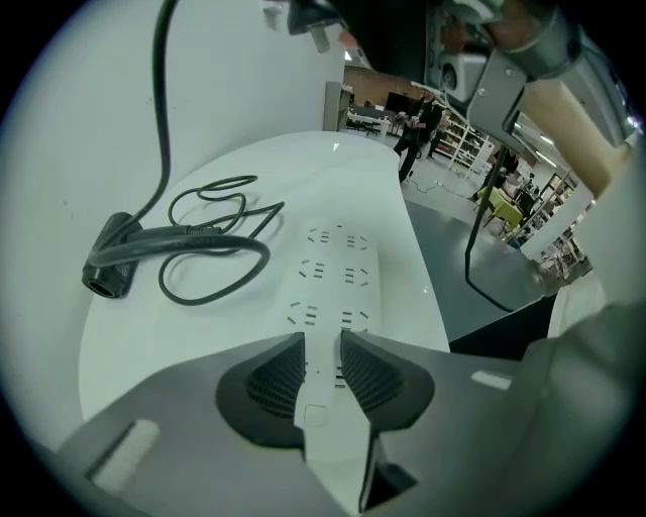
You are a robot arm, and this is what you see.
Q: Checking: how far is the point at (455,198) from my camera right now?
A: 223.1cm
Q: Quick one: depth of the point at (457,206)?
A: 206.6cm
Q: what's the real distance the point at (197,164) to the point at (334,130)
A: 151.5cm
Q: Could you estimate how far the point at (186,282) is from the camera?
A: 14.7cm
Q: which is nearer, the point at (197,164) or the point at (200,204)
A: The point at (200,204)
